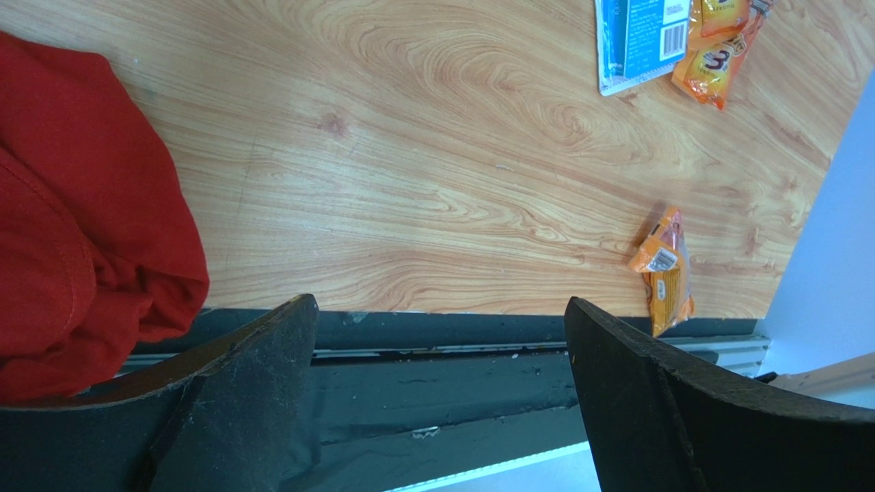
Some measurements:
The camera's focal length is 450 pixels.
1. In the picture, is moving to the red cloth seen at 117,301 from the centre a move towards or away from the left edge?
Towards.
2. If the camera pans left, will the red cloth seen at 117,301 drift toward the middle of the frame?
Yes.
